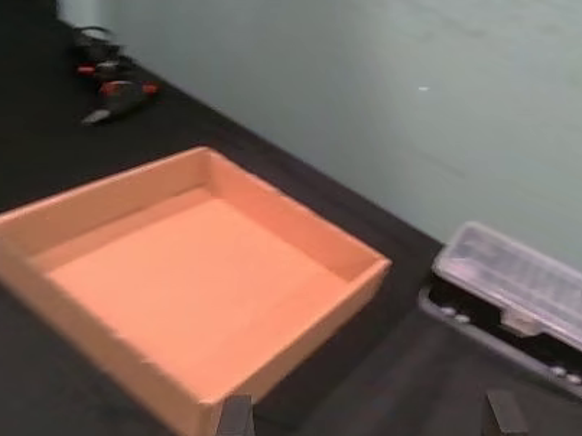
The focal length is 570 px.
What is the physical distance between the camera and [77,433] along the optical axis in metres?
0.311

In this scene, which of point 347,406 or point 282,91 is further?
point 282,91

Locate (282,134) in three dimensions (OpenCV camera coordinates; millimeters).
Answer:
(-14, -143, 985)

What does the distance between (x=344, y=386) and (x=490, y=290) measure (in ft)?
0.451

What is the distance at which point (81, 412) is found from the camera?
32.2cm

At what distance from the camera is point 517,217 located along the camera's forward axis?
77.3 cm

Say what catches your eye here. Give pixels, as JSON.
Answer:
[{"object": "box", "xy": [97, 308]}]

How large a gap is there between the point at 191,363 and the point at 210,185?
202 millimetres

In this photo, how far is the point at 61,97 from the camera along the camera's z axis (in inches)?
24.17

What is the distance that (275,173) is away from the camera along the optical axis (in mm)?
586

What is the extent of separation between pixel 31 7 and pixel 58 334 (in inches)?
23.66

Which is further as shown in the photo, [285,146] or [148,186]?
[285,146]

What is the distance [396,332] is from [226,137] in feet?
0.979

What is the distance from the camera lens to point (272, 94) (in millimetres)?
968

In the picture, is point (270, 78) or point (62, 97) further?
point (270, 78)

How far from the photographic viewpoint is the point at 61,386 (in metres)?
0.333

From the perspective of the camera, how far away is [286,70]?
932 mm

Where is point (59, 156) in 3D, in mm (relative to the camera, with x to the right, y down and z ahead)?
(-207, -55, 524)
